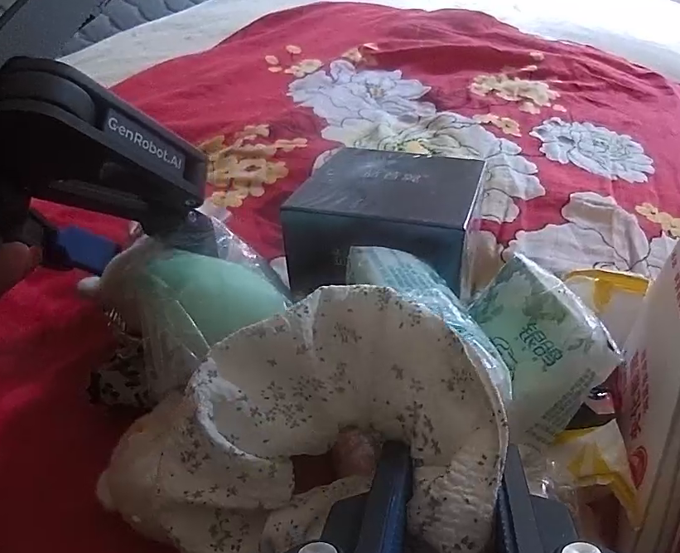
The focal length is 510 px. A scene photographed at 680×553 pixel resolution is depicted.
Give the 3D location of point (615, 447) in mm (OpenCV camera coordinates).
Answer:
(85, 54, 137)

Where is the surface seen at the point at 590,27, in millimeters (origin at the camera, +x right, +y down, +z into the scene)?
(402, -444, 733)

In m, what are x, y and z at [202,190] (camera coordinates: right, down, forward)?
(-0.050, -0.031, 0.177)

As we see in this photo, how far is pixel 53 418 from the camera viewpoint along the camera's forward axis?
196mm

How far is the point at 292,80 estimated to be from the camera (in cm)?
47.5

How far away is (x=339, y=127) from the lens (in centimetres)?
39.5

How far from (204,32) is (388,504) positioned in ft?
2.294

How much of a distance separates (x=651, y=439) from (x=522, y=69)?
1.504 ft

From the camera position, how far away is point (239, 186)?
0.327 meters

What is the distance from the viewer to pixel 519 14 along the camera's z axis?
0.756m

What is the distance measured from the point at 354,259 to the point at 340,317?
0.060 metres

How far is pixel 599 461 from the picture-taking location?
0.135 meters

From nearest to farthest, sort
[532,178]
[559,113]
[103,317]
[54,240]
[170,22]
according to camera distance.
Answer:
[54,240]
[103,317]
[532,178]
[559,113]
[170,22]

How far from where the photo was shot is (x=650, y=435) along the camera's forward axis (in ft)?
0.455

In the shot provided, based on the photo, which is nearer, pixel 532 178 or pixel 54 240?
pixel 54 240

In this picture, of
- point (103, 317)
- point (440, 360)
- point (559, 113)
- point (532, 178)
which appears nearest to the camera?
point (440, 360)

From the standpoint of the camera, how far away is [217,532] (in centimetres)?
11.9

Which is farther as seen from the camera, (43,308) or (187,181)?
(43,308)

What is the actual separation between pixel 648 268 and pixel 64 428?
0.304 metres

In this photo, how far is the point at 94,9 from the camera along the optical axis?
0.150 meters

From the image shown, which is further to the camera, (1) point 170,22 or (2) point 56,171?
(1) point 170,22

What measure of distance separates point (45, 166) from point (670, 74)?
0.747 m

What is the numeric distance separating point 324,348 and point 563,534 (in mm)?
69
